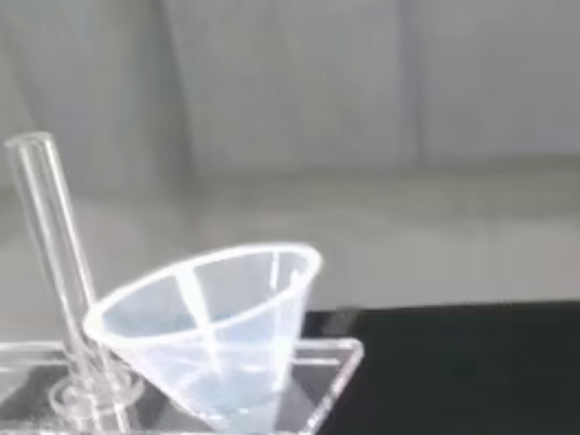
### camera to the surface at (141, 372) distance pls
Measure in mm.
~489 mm

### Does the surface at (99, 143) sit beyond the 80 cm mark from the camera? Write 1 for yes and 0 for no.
1

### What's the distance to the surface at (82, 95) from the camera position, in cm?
~134 cm

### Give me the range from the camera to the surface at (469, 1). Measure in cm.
~120 cm

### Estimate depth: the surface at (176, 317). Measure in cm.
~53 cm

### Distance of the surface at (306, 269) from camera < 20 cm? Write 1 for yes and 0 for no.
0

